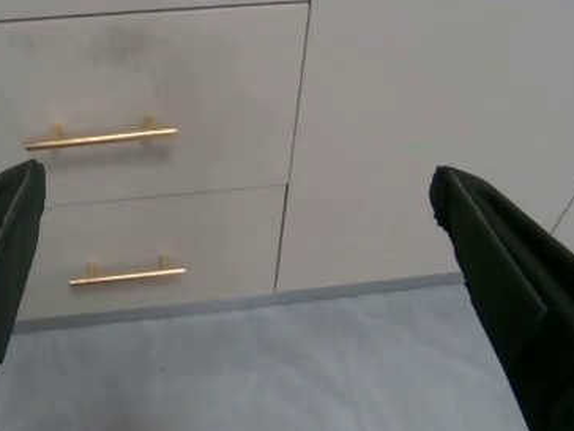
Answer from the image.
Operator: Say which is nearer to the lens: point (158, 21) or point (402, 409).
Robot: The closer one is point (158, 21).
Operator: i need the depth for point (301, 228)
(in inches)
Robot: Point (301, 228) sits about 27.4 inches away.
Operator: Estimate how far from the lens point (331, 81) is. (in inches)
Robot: Estimated at 21.1 inches.
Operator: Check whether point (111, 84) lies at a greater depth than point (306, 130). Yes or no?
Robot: no
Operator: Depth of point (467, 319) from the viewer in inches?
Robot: Approximately 34.7 inches.
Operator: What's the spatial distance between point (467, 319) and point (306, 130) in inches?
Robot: 18.8 inches
